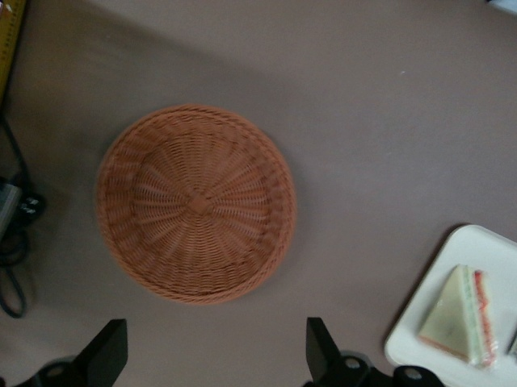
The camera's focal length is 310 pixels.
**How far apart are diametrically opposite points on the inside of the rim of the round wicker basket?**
27.4 centimetres

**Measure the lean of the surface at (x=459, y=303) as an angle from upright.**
75 degrees

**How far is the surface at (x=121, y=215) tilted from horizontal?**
55 degrees

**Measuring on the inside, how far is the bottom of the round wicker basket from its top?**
4.2 centimetres

